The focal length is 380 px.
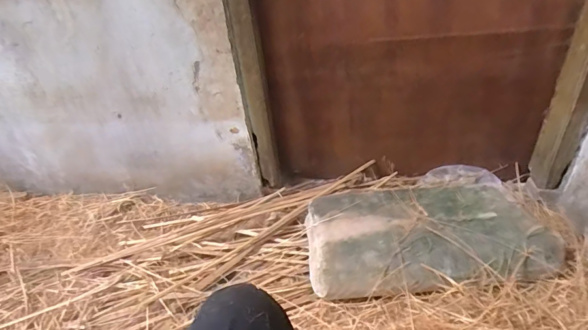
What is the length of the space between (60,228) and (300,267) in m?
0.843

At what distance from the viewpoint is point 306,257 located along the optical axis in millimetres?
1087

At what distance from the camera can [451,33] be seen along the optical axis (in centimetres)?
100.9

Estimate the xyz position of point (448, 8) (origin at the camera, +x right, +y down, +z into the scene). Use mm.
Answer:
(387, -392, 963)

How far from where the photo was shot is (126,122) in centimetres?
119.9

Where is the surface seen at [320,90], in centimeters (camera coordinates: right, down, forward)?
(8.3, -23.2, 120.5)

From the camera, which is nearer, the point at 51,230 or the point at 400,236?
the point at 400,236

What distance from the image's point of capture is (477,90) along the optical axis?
1.105 m

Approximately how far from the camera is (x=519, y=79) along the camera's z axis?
1.052 meters

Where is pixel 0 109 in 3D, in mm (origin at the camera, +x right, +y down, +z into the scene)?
(-953, -179, 1249)

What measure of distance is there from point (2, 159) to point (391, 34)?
4.527ft

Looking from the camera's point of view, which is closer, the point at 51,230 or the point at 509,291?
the point at 509,291

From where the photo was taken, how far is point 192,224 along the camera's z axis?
1.211m

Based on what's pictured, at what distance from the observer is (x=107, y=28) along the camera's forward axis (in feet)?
3.496

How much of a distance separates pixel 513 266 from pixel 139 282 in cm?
94.6

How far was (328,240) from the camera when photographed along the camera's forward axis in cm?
100.7

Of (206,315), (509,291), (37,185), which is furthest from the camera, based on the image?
(37,185)

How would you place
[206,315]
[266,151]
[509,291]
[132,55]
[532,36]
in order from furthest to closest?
[266,151] → [132,55] → [532,36] → [509,291] → [206,315]

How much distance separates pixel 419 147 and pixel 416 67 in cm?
27.6

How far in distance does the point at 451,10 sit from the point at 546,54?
0.910 ft

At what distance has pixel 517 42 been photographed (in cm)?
99.3

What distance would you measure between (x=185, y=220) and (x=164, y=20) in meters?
0.610
